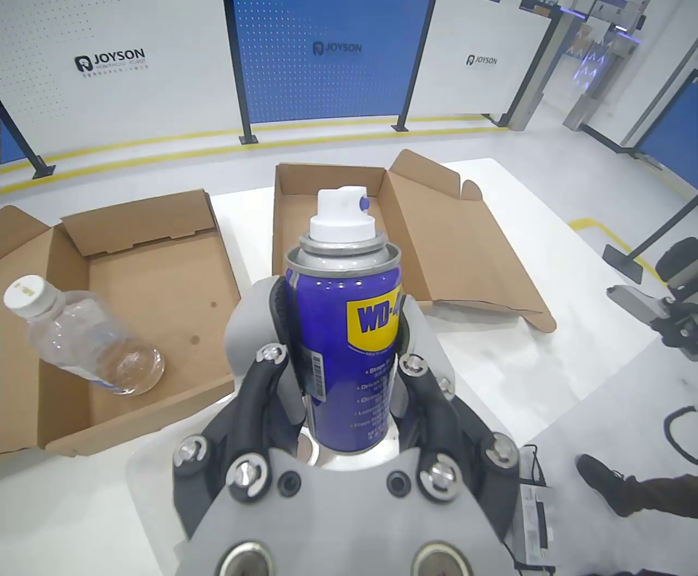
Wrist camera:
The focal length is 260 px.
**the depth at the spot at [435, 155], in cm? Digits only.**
232.3

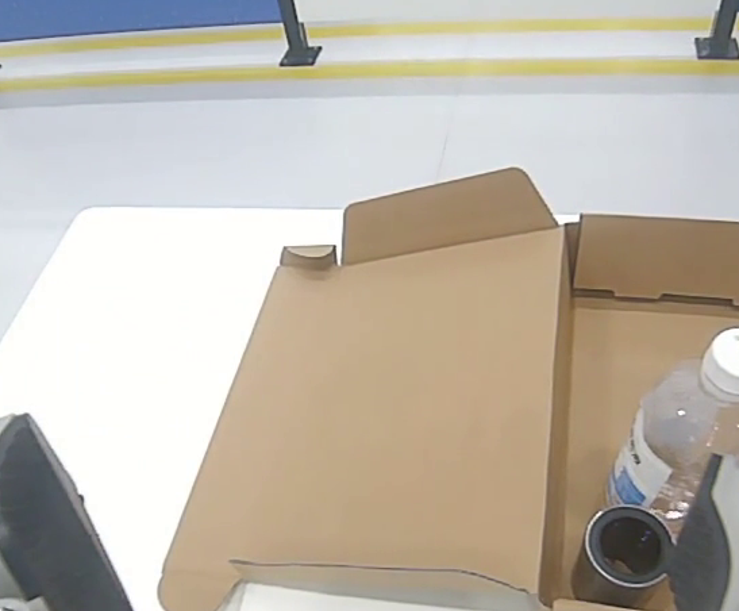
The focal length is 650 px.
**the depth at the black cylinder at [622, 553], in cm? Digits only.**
35.6

